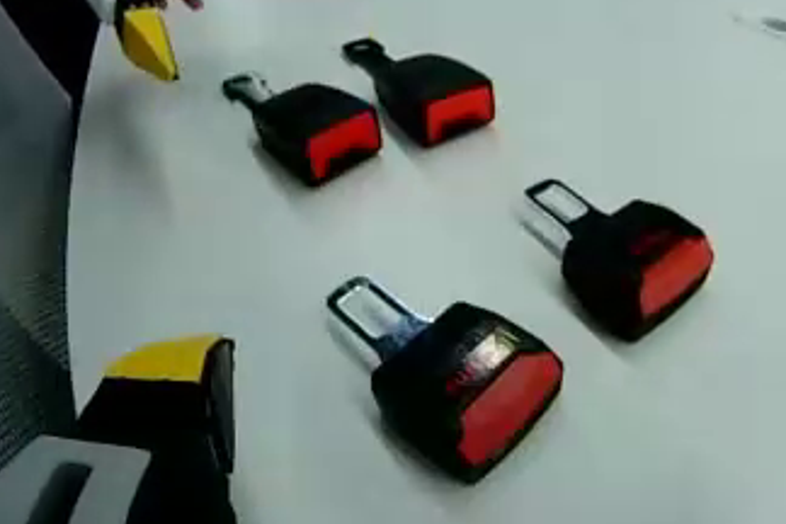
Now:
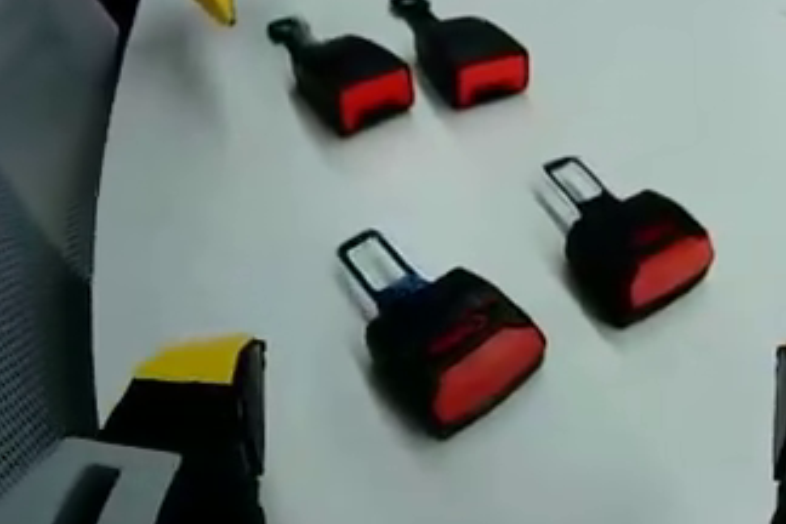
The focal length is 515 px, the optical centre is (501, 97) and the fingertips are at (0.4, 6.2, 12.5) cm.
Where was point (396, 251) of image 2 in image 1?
[388, 295]
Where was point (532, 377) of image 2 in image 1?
[553, 403]
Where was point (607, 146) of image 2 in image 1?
[583, 166]
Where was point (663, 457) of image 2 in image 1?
[700, 462]
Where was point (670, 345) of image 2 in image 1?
[684, 351]
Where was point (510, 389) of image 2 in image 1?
[534, 419]
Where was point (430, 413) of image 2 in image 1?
[456, 457]
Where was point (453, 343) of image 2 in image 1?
[468, 380]
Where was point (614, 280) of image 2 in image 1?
[620, 294]
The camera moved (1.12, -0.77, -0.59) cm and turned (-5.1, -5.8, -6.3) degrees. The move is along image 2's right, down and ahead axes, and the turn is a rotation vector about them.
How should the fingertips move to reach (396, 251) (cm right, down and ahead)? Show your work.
Match in image 1: (388, 295)
Lens distortion: too large to triangulate
Depth by eye: about 20.0 cm
Right of the camera: about -4.3 cm
Down from the camera: about 6.2 cm
From the fingertips = (right, down, depth) - fingertips = (-4.3, 6.2, 20.0) - (0.4, 6.2, 12.5) = (-4.7, 0.0, 7.5) cm
Would the fingertips close on that exact spot? no
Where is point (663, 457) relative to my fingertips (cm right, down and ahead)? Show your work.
Match in image 1: (700, 462)
Lens distortion: large, but it mostly cancels out here
Corrected for the turn = (700, 462) rotated by (5.1, 5.8, 6.3) degrees = (710, 431)
Disparity in x = 710 - 663 = 47 px
Pixels from centre = 710 - 501 = 209 px
Depth = (focal length * move right - pixels from centre * move ahead) / disparity = (515 * 1.12 - 209 * (-0.59)) / 47 = (576.8 - (-123.31)) / 47 = 700.11 / 47 = 14.9 cm
Right of the camera: about 6.0 cm
Down from the camera: about 13.3 cm
From the fingertips = (right, down, depth) - fingertips = (6.0, 13.3, 14.9) - (0.4, 6.2, 12.5) = (5.6, 7.1, 2.4) cm
Would the fingertips close on that exact spot? no
